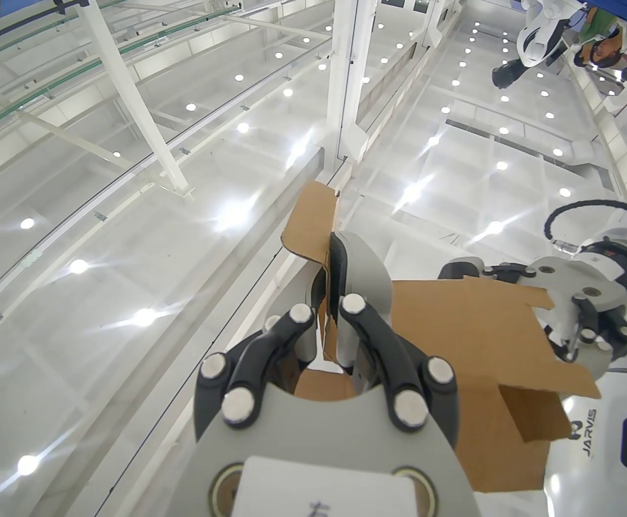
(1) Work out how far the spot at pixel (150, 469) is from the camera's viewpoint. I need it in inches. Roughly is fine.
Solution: 92
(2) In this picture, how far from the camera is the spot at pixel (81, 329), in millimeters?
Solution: 2617
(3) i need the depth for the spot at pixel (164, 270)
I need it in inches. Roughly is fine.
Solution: 120
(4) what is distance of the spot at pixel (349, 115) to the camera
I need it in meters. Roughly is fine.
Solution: 3.98
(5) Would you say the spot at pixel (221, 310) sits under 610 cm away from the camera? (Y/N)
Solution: Y
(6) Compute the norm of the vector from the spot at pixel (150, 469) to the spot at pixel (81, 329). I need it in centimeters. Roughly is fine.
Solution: 179
